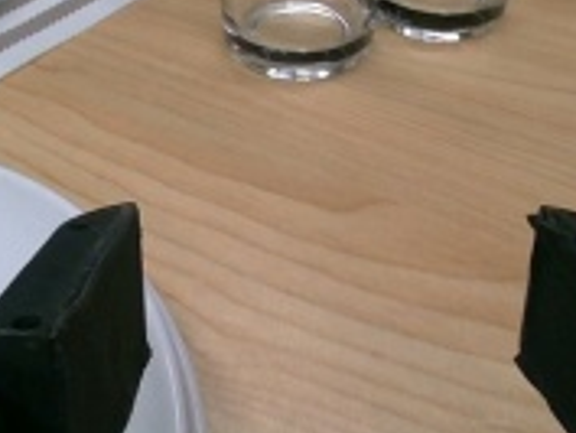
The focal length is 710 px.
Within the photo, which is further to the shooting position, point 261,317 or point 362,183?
point 362,183

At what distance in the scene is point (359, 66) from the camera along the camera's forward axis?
26.5cm

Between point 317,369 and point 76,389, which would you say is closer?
point 76,389

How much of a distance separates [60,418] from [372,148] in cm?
17.2

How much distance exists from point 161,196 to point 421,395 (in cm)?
9.6

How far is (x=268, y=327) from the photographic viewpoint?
0.574 feet

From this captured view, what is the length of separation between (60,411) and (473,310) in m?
0.13

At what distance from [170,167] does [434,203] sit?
0.08 m

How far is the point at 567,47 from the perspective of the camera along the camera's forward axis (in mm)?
277

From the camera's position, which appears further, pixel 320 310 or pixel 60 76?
pixel 60 76

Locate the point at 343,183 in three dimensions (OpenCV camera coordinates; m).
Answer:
(0.017, -0.010, 0.216)

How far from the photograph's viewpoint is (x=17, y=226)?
0.572 feet

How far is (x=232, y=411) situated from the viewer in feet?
0.52

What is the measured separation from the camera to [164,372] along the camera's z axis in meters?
0.14

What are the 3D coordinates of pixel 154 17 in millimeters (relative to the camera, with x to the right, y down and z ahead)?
(-55, -81, 292)

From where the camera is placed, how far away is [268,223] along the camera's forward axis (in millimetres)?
202

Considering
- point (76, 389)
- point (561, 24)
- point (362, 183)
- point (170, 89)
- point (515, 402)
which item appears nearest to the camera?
point (76, 389)

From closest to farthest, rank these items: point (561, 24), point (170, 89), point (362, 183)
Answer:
point (362, 183), point (170, 89), point (561, 24)

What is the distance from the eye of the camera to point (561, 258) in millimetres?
91

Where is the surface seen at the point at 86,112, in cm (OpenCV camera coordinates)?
(-6.9, -3.5, 24.2)

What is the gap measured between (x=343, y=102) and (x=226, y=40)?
2.10 inches

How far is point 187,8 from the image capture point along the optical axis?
29.9 centimetres

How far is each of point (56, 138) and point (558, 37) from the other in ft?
0.64
